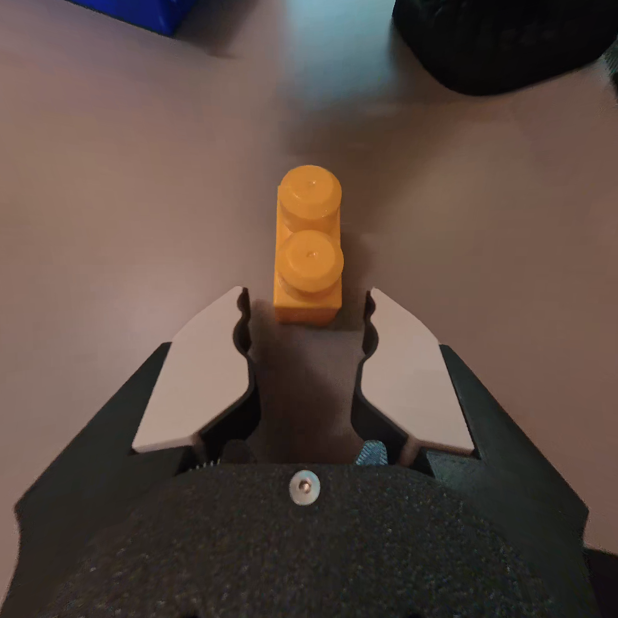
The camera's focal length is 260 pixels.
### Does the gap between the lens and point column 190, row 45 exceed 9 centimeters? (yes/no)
yes

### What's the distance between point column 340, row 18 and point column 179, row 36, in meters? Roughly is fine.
Best guess: 0.13 meters.

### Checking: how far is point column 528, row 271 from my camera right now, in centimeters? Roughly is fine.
Somewhere near 17 centimeters.

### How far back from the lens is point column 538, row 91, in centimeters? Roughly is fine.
Somewhere near 21 centimeters.

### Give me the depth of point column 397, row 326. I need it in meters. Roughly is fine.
Roughly 0.10 meters from the viewpoint.

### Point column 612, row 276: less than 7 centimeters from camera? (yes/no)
no

